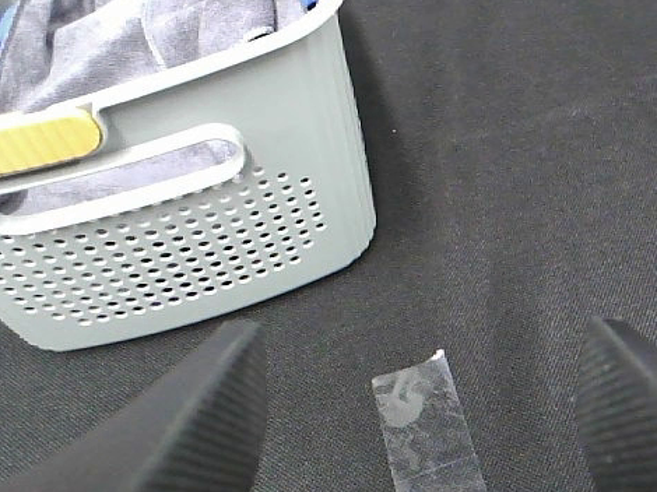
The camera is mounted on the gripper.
Lateral offset, tool tip to the towel at (130, 23)? -> 192 mm left
How much higher or lower than the tool line is the towel at (130, 23), as seen by the wrist camera? -> 9 mm up
